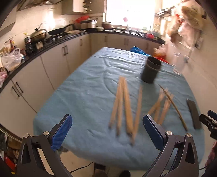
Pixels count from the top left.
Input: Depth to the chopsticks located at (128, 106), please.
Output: I'd say 24.9 cm.
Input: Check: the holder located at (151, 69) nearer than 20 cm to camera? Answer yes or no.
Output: No
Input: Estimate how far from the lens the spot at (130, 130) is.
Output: Looks like 19.3 cm.
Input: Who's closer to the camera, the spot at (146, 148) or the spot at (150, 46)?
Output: The spot at (146, 148), by the look of it.
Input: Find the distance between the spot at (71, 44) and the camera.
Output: 100.5 cm or so.
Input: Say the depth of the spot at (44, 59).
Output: 65.4 cm or so.
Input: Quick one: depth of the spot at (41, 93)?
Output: 72.3 cm or so.
